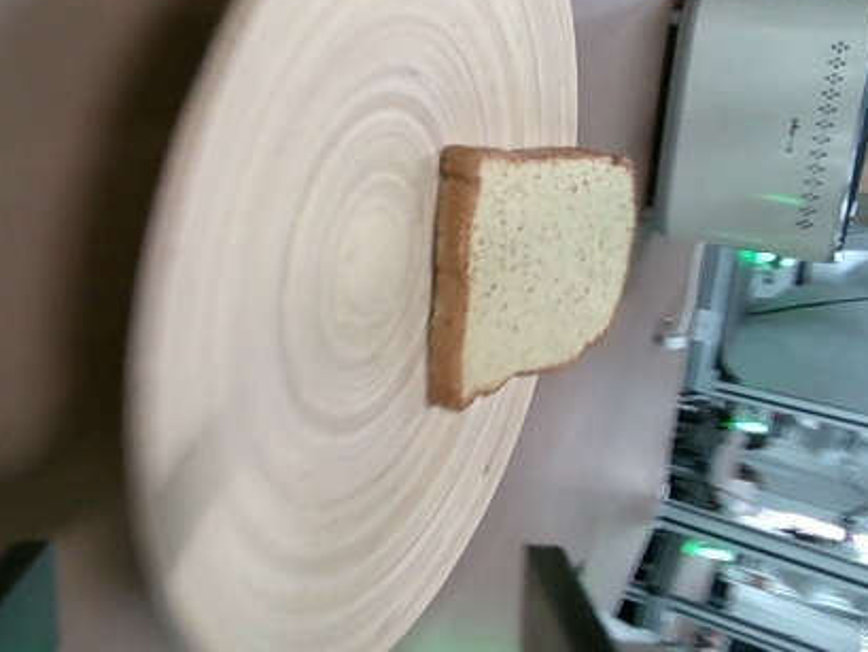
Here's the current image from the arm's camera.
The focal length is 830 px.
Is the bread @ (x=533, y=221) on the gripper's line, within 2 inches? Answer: No.
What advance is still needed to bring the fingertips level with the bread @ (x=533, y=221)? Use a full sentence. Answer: Only counting the approach direction, the bread @ (x=533, y=221) is forward of the fingertip plane by 178 millimetres.
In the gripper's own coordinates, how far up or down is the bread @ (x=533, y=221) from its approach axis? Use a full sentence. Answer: The up/down offset of the bread @ (x=533, y=221) from the tool axis, in the tool frame, is 60 millimetres up.
